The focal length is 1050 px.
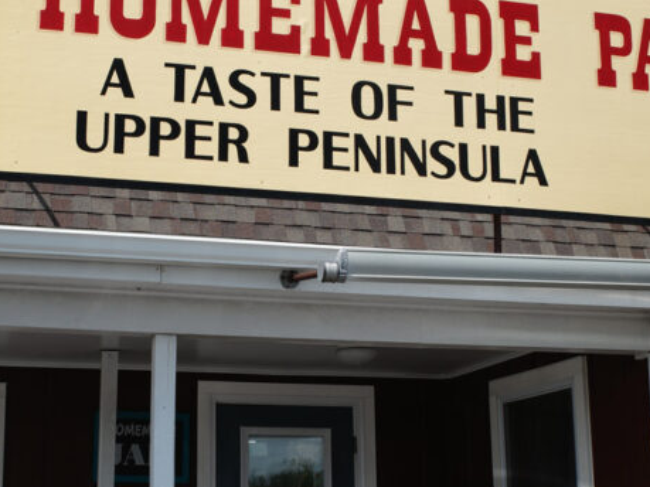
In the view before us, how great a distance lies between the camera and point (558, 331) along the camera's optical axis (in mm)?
5099

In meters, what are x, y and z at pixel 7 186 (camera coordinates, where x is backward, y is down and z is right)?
(-6.50, -0.36, -1.99)

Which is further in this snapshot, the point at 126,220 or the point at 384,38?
the point at 126,220

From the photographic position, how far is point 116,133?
4.37 m

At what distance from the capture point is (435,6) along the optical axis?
4.98m

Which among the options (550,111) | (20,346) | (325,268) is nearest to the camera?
(325,268)

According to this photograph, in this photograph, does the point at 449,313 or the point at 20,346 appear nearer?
the point at 449,313

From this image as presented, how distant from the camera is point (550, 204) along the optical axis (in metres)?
4.93

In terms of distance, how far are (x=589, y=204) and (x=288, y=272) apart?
152cm

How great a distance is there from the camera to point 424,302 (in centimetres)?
483

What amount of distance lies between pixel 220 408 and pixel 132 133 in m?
3.05

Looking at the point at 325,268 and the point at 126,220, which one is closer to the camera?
the point at 325,268

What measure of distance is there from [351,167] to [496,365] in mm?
2661

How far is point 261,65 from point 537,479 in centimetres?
315

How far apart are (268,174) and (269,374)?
112 inches

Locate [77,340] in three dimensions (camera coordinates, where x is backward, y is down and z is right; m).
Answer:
(-5.78, 0.54, -1.38)

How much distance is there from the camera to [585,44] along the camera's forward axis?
16.9 feet

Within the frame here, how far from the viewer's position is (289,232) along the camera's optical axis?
6.80 metres

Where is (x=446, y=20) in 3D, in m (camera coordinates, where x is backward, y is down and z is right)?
(-4.98, -1.03, 0.56)

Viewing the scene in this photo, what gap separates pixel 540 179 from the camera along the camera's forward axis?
493cm

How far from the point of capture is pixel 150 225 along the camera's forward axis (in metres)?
6.46

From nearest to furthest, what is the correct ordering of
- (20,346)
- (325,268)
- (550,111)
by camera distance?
(325,268)
(550,111)
(20,346)

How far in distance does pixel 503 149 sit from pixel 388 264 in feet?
3.17
